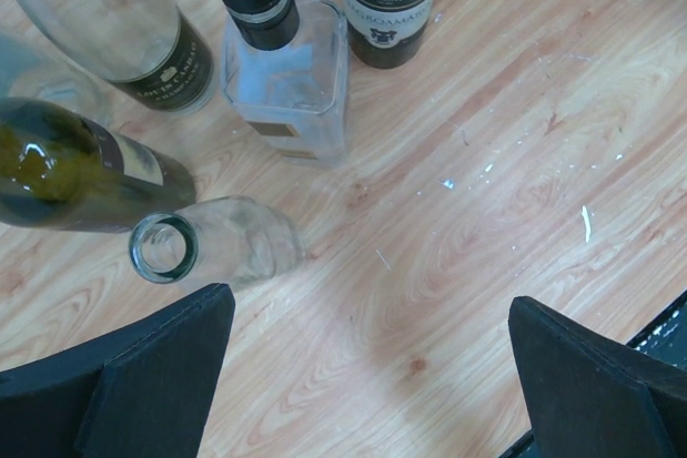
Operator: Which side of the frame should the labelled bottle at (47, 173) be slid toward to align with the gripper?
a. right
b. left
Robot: a. right
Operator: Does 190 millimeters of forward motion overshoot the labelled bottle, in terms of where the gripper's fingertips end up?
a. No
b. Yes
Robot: b. Yes
